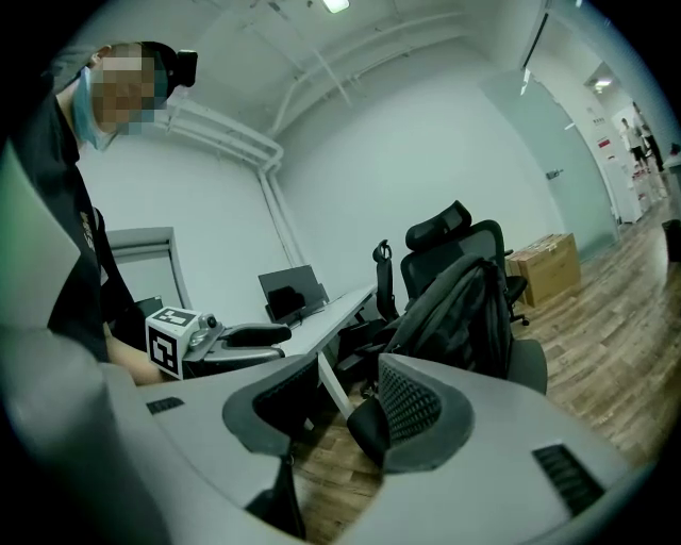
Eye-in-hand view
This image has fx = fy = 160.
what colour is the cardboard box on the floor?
Brown
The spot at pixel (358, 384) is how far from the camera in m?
1.37 m
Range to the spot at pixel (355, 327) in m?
1.18 m
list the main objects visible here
Gripper jaws, a marker cube, a monitor, a desk, office chairs, a backpack, a cardboard box and a glass panel.
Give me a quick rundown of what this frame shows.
A fisheye view of an office where a person in a face mask holds a gripper with a marker cube, near a desk, a monitor and office chairs.
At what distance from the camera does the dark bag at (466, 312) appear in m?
0.23 m
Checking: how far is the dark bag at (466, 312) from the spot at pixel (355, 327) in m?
1.01 m
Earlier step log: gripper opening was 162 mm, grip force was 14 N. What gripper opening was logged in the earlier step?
The logged gripper opening was 162 mm.
